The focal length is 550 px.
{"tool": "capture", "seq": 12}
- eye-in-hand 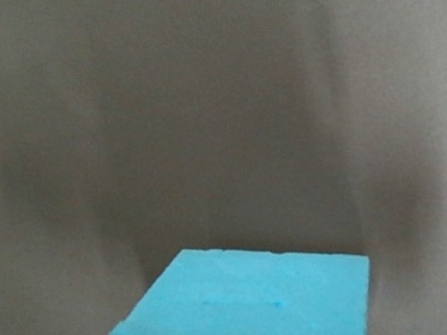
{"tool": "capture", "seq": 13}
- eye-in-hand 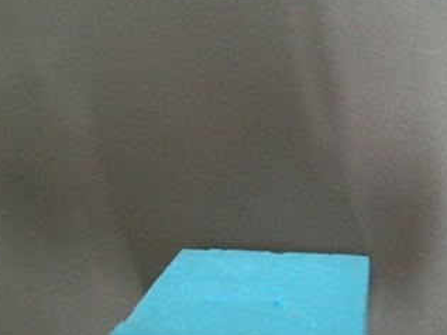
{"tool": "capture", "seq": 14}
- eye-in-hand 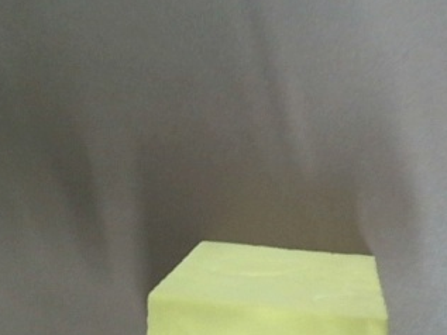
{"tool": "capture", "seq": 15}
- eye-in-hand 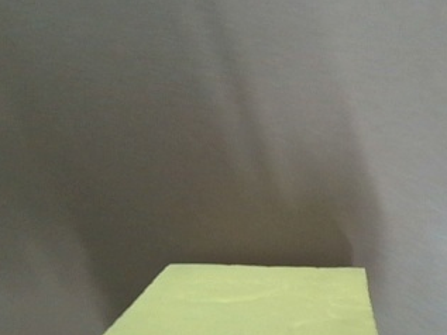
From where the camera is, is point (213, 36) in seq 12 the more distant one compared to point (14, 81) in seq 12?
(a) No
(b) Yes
(a)
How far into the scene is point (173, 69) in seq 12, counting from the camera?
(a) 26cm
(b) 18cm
(b)
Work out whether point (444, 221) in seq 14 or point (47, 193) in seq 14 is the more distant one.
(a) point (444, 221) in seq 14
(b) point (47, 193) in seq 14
(b)
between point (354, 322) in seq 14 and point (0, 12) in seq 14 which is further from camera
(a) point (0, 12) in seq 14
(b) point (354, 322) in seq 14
(a)
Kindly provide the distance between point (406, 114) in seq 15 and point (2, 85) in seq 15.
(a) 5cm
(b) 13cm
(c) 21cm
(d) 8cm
(b)
